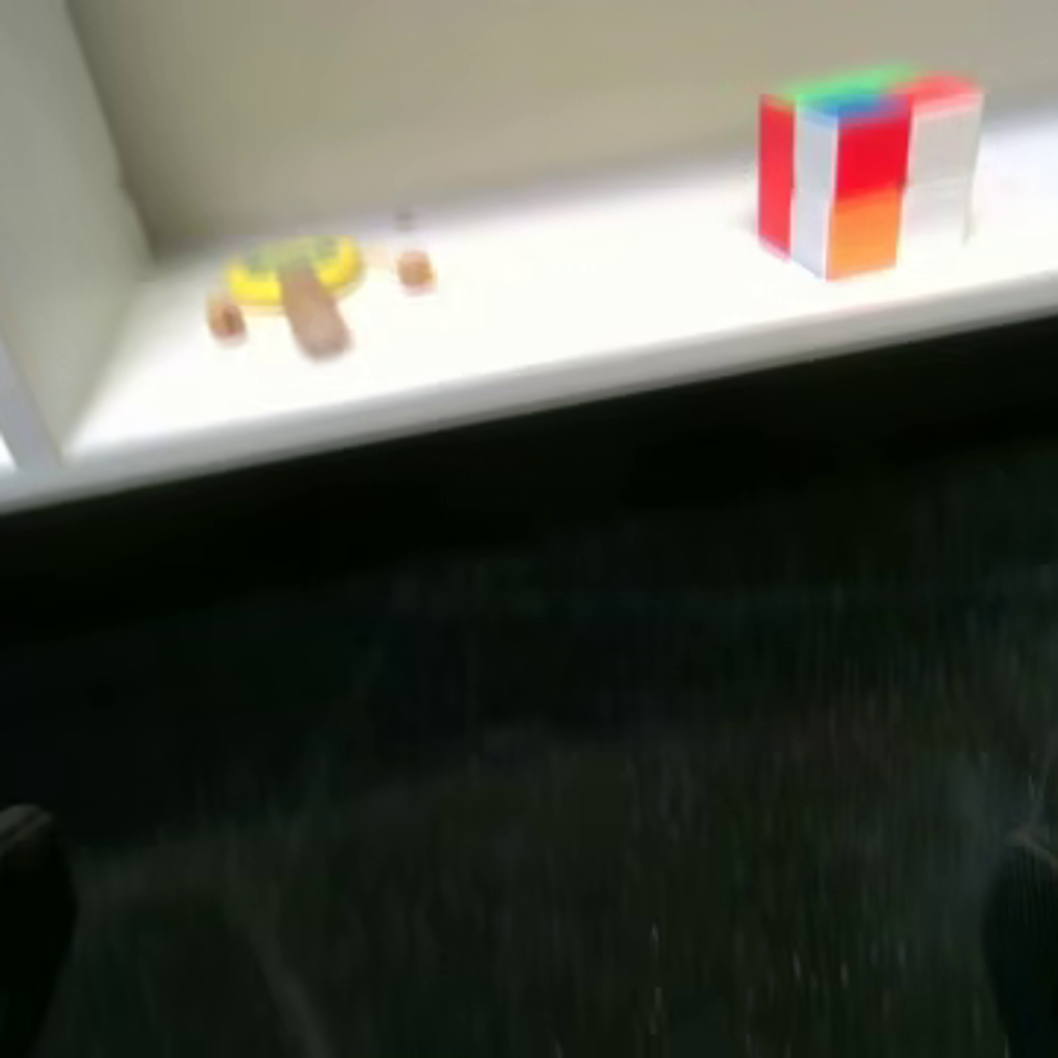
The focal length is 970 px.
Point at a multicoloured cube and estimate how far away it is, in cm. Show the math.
Position in the image: (874, 130)
Edges: (759, 173), (974, 173)
Span in pixels = 974 − 759 = 215 px
Actual span ≈ 6.6 cm
Distance from the camera = focal length × actual span / span in pixels = 970 × 6.6 / 215 = 29.8 cm
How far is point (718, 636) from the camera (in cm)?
31.2
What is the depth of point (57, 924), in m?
0.09
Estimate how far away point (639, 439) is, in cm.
41.5
